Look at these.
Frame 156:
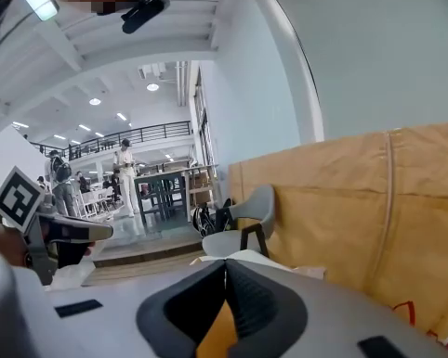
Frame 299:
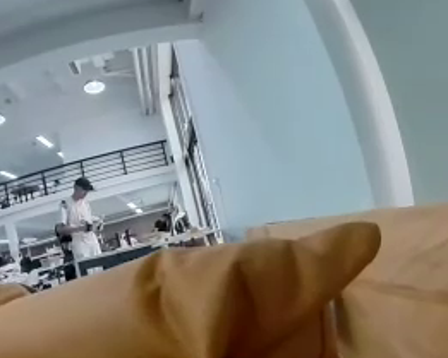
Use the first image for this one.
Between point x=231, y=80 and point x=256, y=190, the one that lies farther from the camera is point x=231, y=80.
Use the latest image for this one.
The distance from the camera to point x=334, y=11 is 886 millimeters.
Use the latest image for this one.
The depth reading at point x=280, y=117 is 1232 millimeters.
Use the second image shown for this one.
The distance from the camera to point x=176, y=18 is 1985 millimeters.
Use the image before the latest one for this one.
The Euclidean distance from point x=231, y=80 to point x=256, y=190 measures 1278 millimeters.
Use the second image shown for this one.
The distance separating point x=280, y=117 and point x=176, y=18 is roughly 1414 millimeters.
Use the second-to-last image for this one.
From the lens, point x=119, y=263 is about 1193 millimeters away.
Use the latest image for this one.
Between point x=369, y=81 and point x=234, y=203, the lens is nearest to point x=369, y=81.
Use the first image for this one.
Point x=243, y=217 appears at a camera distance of 1134 millimeters.
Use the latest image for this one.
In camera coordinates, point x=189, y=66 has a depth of 2791 millimeters.
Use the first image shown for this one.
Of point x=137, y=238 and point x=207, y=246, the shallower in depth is point x=207, y=246.
